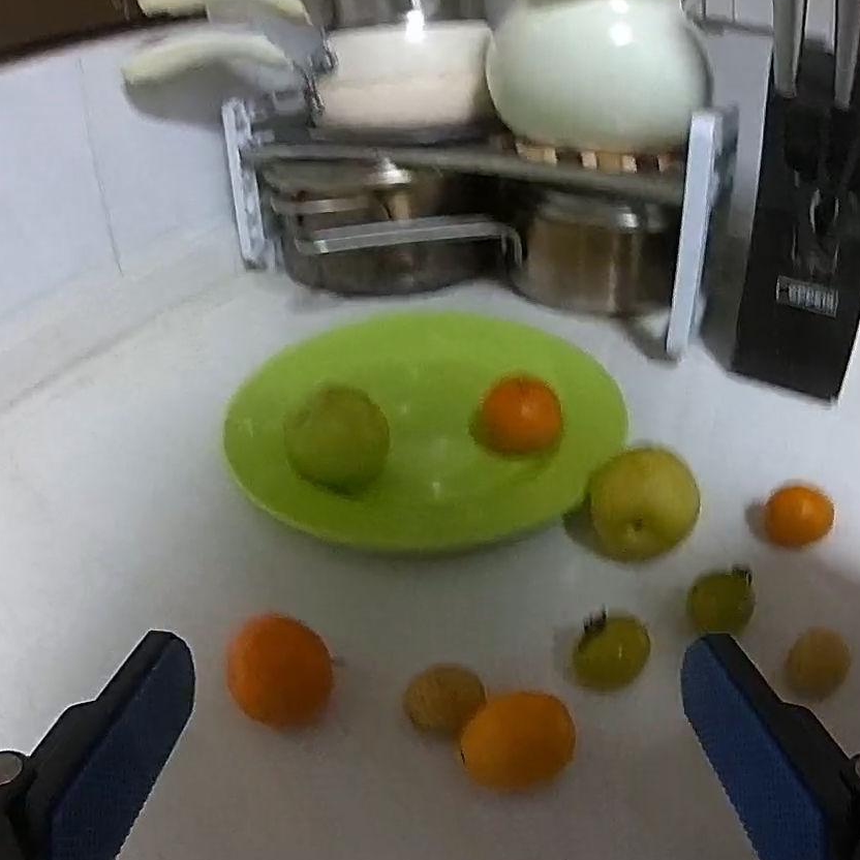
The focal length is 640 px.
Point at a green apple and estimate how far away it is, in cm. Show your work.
Pixel: (338, 433)
Edges: (302, 403), (376, 478)
Span in the image = sqrt((376 - 302)^2 + (478 - 403)^2) = 105 px
Actual span: about 5.1 cm
Distance from the camera = focal length * actual span / span in the image = 640 * 5.1 / 105 = 31.1 cm
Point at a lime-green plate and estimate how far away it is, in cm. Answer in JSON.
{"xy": [441, 493], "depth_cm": 31.3}
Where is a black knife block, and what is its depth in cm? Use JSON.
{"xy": [832, 162], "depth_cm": 28.2}
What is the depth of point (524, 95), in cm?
35.6
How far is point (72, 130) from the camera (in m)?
0.387
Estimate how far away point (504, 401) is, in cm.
32.2
